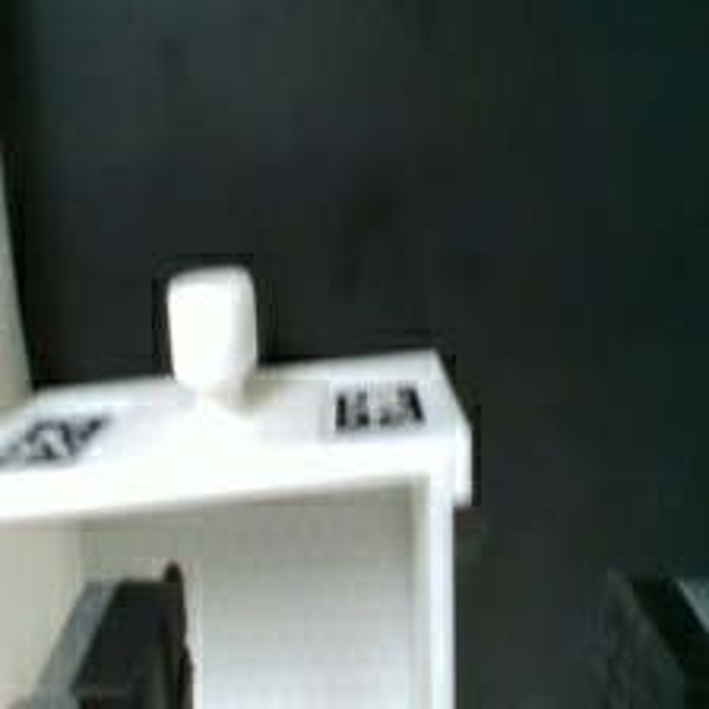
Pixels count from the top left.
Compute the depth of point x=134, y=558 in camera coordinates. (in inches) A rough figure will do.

5 in

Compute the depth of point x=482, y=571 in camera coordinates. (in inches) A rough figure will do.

6 in

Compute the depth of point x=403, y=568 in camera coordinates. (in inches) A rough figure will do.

6 in

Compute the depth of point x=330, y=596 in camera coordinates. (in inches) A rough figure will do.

6 in

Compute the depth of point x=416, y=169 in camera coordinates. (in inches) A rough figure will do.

5 in

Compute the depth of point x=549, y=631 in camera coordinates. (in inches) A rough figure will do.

6 in

